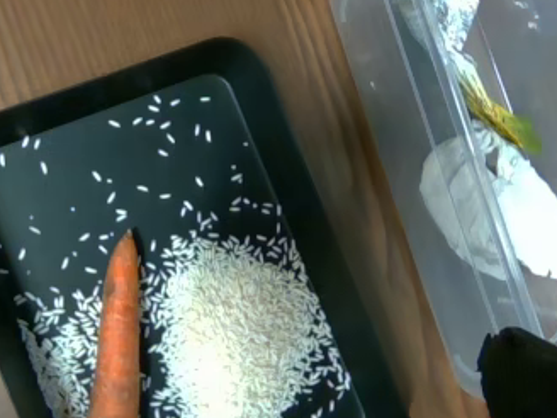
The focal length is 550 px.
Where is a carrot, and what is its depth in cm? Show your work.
Location: (116, 396)
Edge pixels: (97, 349), (138, 354)
Apparent span = sqrt((138 - 97)**2 + (354 - 349)**2) = 41 px
True span ~ 2.2 cm
Depth = focal length * true span / apparent span = 550 * 2.2 / 41 = 29.5 cm
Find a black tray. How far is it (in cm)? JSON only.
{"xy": [213, 72], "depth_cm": 33.6}
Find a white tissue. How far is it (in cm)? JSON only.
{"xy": [552, 250], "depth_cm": 34.4}
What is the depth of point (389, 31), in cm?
30.8
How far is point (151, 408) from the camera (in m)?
0.309
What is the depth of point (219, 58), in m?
0.327
